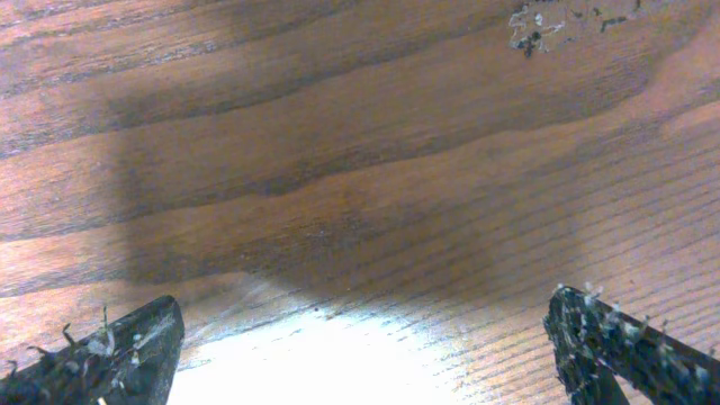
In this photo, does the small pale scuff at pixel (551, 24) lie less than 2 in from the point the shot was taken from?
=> No.
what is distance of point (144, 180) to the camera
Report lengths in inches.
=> 4.0 in.
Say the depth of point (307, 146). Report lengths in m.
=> 0.106 m.
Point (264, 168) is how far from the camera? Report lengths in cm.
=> 10.5 cm.
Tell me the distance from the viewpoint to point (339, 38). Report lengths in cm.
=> 10.4 cm.
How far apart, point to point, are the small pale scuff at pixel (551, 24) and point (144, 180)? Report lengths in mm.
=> 129 mm.
